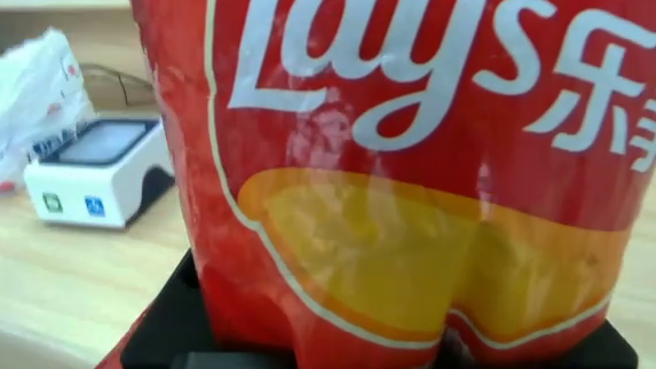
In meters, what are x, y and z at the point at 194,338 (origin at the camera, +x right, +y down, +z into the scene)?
(-0.025, 0.028, 0.068)

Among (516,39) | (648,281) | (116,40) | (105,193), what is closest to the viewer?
(516,39)

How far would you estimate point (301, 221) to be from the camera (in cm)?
5.6

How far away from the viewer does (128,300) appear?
26.2cm

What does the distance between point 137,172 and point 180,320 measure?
0.311 meters

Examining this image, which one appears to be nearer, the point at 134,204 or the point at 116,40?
the point at 134,204

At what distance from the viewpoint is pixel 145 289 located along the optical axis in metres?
0.270

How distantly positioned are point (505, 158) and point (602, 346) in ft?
0.139

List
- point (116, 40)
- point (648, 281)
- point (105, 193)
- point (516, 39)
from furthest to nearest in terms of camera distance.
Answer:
1. point (116, 40)
2. point (105, 193)
3. point (648, 281)
4. point (516, 39)

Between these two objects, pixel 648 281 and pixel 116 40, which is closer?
pixel 648 281

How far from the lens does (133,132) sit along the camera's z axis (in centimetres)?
36.5

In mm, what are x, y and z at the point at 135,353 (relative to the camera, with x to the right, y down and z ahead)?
(-34, 30, 65)

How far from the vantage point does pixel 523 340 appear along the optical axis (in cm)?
6.2

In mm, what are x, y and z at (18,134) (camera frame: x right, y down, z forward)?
(-334, -54, 404)

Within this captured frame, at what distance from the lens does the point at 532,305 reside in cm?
6.0

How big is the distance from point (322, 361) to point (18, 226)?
1.330 ft

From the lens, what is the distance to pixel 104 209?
32.2 centimetres

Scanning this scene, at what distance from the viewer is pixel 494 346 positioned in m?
0.062

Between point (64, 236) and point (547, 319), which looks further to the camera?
point (64, 236)

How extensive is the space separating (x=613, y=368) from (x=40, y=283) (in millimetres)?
348

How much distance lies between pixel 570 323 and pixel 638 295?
9.68 inches

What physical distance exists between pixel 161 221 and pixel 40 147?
0.205 m

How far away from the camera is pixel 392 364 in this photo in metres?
0.060
